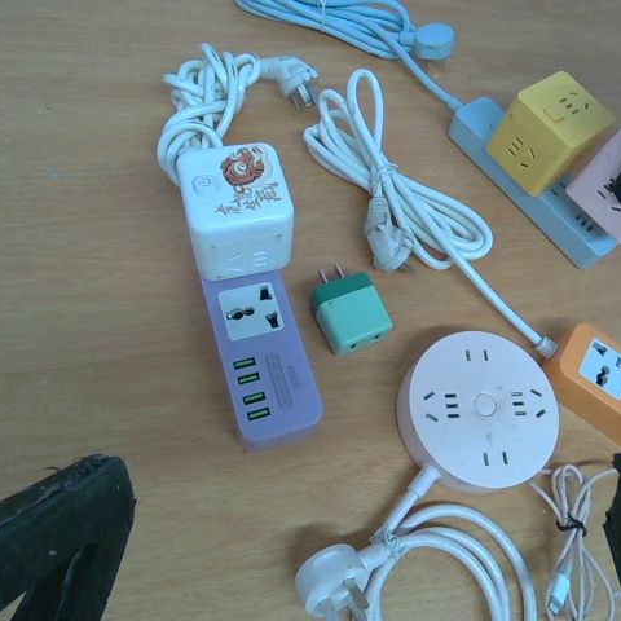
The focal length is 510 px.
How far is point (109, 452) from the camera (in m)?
0.288
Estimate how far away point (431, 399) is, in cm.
31.2
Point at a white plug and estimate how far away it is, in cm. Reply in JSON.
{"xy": [322, 582], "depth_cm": 25.4}
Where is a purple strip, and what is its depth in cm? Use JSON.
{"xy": [258, 355], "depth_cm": 30.0}
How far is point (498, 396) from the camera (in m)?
0.322
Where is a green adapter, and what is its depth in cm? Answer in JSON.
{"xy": [351, 311], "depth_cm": 33.0}
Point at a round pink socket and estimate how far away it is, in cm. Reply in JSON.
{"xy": [478, 408], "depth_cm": 31.6}
